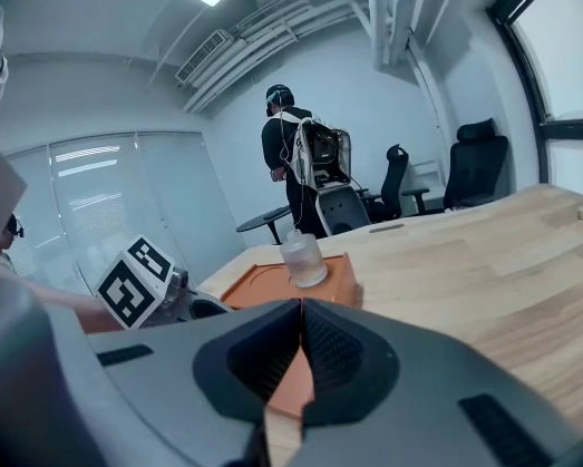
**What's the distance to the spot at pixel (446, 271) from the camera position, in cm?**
approx. 25.2 cm

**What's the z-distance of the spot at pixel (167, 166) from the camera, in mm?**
approx. 1886 mm

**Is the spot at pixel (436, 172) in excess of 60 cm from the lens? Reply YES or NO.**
YES

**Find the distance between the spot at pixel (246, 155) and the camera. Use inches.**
approx. 93.3 in

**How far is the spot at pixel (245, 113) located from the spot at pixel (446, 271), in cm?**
approx. 284.1 cm

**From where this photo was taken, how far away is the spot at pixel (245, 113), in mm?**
approx. 2131 mm

